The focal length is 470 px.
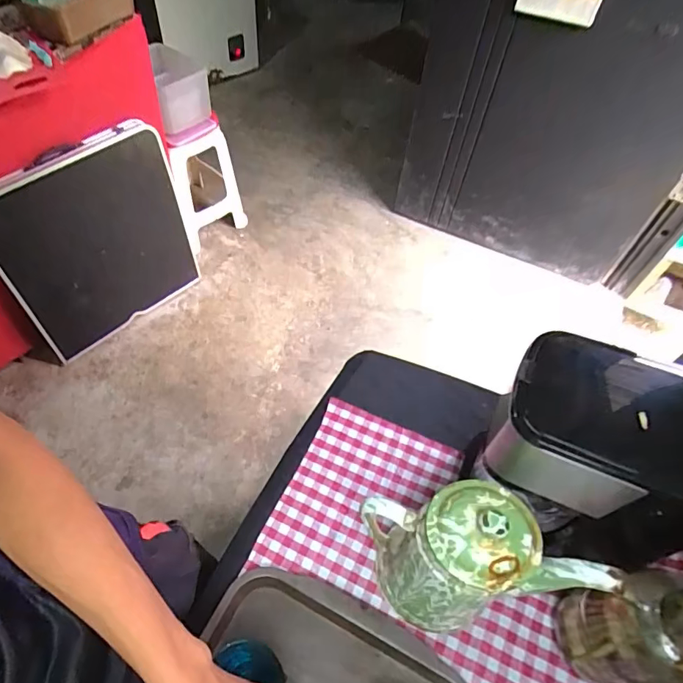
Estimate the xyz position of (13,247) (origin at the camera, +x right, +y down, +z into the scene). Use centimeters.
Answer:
(-98.1, -28.0, 130.2)

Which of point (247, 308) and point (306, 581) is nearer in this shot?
point (306, 581)

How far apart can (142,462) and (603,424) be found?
120.6 centimetres

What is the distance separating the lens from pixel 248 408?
1.419m

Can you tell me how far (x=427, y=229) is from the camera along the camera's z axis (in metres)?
1.928

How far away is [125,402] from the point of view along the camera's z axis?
53.81 inches

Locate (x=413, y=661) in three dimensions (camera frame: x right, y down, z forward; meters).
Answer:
(0.076, 0.352, 0.503)

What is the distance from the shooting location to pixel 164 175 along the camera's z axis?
1308mm

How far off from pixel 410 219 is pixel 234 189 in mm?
695

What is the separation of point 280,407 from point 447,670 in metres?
0.990

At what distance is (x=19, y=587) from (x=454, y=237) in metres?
1.833

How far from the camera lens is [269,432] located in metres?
1.385

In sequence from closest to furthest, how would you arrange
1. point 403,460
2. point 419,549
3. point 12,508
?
point 12,508
point 419,549
point 403,460

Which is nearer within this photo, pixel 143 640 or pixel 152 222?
pixel 143 640

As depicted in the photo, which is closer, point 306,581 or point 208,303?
point 306,581

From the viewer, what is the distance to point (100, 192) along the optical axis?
1305mm

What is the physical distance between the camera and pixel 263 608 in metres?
0.522

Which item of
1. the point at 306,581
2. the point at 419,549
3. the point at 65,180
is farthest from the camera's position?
the point at 65,180

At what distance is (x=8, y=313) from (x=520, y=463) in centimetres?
133.5

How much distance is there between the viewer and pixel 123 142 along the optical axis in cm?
122.2

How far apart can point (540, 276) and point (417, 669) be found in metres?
1.592

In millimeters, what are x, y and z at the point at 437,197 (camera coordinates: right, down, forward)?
(358, -557, 1996)

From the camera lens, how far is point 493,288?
187.0 centimetres
